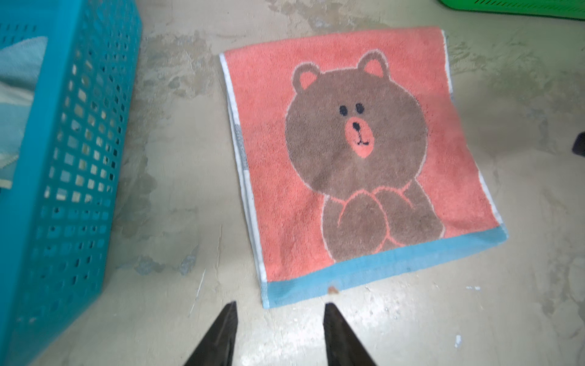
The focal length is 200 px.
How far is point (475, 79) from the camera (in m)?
0.256
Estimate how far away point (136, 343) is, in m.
0.177
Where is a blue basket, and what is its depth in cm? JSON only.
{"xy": [58, 203], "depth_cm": 12.4}
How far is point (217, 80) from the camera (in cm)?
23.2
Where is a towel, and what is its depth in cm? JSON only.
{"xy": [366, 197], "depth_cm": 21.6}
